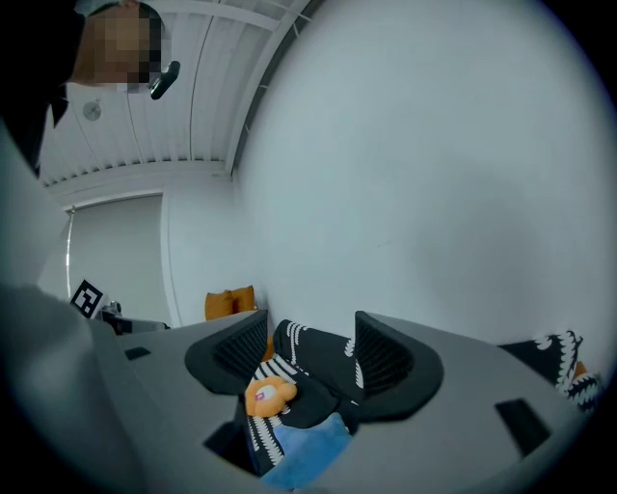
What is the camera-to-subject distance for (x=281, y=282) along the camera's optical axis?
1112mm

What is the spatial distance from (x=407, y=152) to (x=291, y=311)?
3.665 ft

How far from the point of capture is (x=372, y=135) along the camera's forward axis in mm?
401

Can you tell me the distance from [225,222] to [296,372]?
6.063 feet

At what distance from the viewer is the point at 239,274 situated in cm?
169.1

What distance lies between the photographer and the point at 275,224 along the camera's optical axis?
1070mm

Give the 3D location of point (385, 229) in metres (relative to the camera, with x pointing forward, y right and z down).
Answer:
(0.424, 0.230, -0.047)

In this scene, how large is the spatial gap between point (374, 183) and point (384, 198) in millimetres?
60

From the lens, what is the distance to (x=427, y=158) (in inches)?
11.43

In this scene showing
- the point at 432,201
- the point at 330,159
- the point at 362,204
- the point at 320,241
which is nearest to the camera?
the point at 432,201

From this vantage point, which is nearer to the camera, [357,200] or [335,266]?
[357,200]

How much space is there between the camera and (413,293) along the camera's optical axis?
0.365m

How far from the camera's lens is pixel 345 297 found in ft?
1.924

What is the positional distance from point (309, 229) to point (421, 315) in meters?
0.587

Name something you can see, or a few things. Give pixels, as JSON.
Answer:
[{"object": "star cushion", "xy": [306, 453]}]

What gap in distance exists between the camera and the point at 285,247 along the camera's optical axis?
979mm

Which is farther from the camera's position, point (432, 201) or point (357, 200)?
point (357, 200)

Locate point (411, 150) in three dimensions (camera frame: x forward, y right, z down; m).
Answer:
(0.320, 0.279, -0.260)
